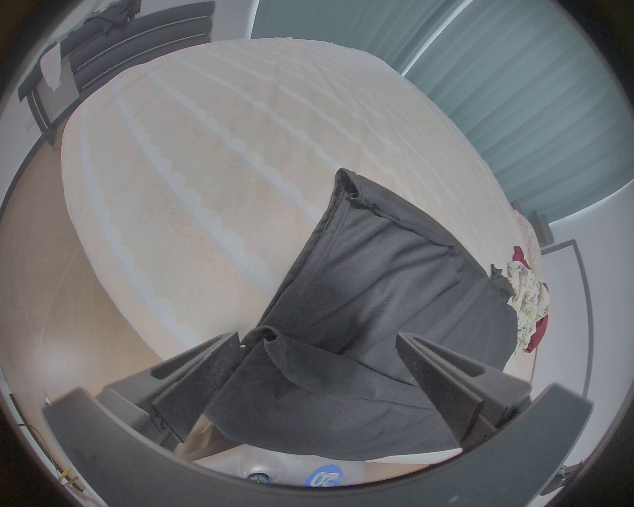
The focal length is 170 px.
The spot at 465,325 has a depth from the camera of 0.212 m.
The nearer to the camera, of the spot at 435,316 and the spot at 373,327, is the spot at 373,327.
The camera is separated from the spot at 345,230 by 0.171 m.
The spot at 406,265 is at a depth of 0.191 m.
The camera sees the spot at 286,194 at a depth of 0.165 m.
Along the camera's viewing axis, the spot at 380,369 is 0.142 m out.
